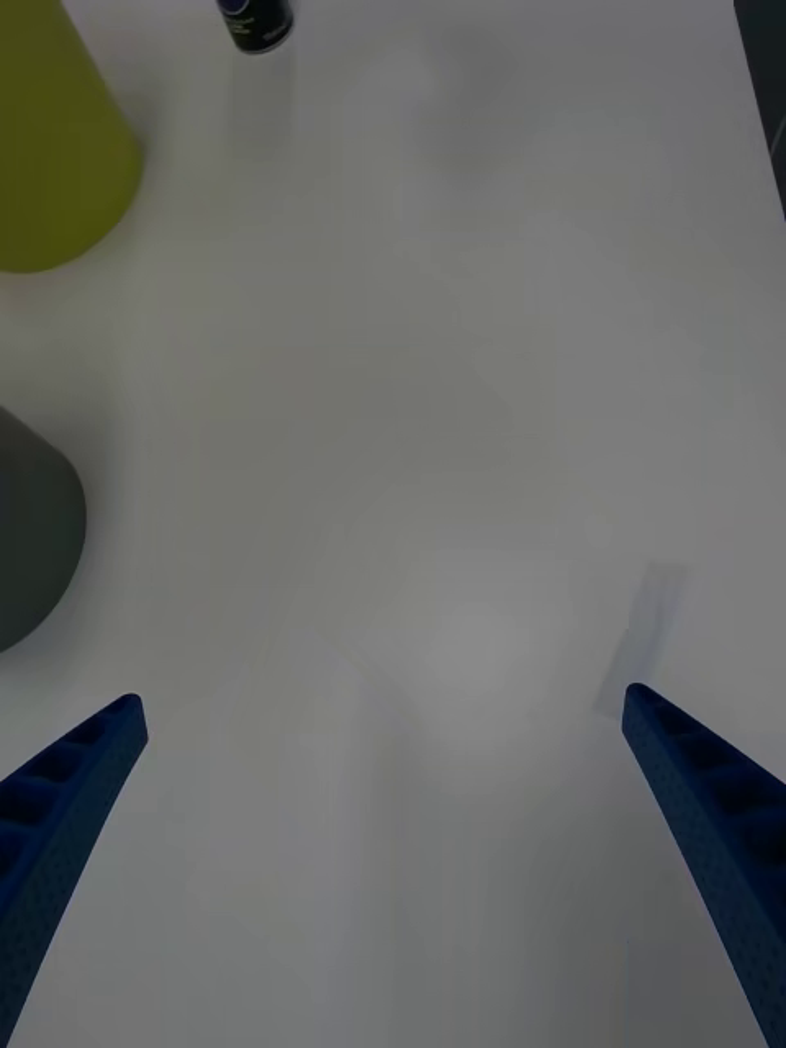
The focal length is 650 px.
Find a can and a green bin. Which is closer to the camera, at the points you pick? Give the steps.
Can: at (259, 22), depth ≈ 49.9 cm
Green bin: at (49, 148), depth ≈ 42.4 cm
Compare the depths: 42.4 < 49.9
Answer: green bin
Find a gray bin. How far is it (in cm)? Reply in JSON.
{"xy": [25, 524], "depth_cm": 35.5}
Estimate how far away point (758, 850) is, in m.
0.10
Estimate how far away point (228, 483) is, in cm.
40.7
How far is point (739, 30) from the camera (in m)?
0.45
